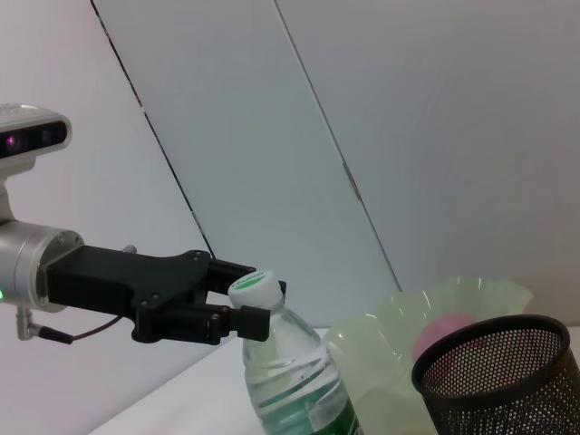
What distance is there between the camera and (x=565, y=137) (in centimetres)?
41.8

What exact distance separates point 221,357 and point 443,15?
59.8 cm

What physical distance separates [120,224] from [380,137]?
48.1 cm

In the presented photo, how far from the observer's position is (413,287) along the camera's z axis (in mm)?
602

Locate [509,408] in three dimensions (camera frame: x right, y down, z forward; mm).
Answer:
(93, 83, 242)

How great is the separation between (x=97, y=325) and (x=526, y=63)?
2.211 feet

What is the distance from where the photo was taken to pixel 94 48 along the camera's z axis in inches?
34.31

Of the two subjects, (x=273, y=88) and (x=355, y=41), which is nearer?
(x=355, y=41)

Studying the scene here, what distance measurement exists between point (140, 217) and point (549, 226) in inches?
24.39

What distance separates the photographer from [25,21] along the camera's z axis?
32.21 inches

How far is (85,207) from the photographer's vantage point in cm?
83.0

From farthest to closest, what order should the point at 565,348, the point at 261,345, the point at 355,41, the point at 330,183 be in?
the point at 330,183 → the point at 355,41 → the point at 261,345 → the point at 565,348

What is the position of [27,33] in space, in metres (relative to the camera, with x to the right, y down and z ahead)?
(-0.396, -0.273, 0.817)

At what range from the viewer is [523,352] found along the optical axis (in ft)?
0.987

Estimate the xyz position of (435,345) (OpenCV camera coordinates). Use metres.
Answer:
(0.079, 0.072, 0.311)

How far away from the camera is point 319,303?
2.463 feet

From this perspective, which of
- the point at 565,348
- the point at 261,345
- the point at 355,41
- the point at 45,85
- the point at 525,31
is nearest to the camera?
the point at 565,348

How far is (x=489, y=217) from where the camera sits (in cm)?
49.4

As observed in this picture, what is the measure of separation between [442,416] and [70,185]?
2.314 ft

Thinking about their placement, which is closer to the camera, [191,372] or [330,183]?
[330,183]

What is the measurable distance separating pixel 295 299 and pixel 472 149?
1.287ft

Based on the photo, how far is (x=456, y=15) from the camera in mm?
439

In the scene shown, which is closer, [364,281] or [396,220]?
[396,220]
